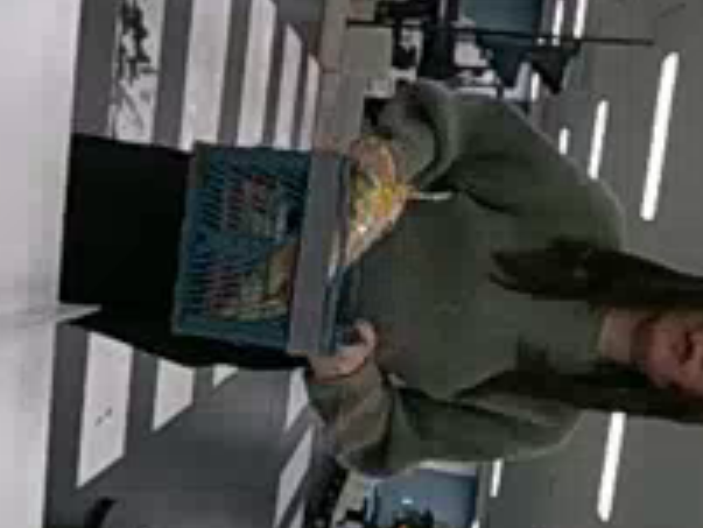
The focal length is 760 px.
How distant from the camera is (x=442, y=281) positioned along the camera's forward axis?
1.12 m

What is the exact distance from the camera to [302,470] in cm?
840.7

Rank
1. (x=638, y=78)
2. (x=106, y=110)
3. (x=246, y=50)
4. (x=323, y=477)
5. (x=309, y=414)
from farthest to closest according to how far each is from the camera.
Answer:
1. (x=323, y=477)
2. (x=309, y=414)
3. (x=638, y=78)
4. (x=246, y=50)
5. (x=106, y=110)

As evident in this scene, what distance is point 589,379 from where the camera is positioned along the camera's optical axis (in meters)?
1.15

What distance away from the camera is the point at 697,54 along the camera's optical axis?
575.6 centimetres

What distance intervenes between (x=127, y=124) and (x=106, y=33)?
35.5 cm

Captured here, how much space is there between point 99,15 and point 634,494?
5.02 metres

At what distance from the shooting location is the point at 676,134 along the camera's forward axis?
6.00m

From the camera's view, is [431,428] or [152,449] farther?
[152,449]

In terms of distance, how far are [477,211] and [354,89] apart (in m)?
7.05

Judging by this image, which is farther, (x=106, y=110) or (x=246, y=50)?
(x=246, y=50)

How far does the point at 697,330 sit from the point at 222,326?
0.65 meters

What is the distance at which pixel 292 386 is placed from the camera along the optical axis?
695.7 centimetres

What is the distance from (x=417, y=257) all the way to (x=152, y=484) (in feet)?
8.63

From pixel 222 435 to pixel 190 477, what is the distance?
1.995 ft

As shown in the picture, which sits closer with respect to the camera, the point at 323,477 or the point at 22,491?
the point at 22,491

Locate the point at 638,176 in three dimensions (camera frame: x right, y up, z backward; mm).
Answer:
(2338, 730, -6871)

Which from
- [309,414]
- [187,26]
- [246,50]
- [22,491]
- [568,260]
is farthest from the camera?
[309,414]

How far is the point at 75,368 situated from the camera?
239.4 centimetres

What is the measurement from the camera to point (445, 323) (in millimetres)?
1122

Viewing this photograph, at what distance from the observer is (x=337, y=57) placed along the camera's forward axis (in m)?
6.53

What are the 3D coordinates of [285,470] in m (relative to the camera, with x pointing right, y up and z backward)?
(-0.651, -1.979, -7.255)

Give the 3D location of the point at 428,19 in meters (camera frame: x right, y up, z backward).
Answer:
(0.831, 2.795, -8.963)
